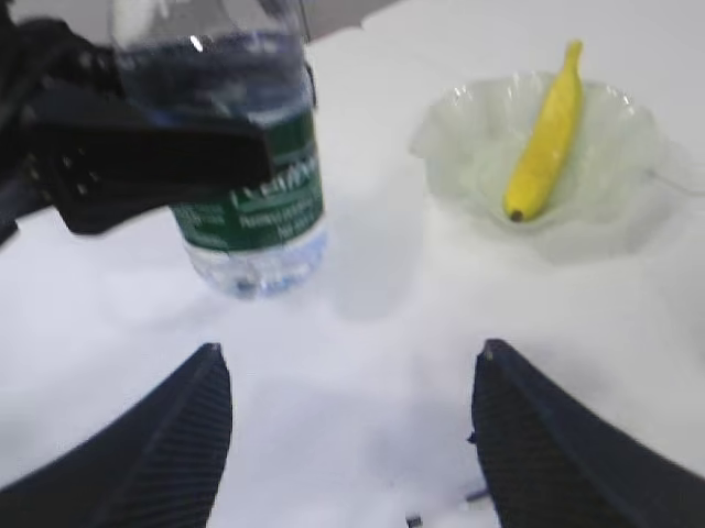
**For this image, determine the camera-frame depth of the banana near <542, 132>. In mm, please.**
540

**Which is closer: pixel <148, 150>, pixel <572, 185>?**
pixel <148, 150>

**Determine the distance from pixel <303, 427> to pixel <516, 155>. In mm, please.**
356

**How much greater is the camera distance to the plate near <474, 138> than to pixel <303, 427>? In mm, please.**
194

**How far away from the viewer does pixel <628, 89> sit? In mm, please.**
623

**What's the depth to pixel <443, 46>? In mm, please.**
764

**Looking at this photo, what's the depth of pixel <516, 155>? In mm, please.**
575

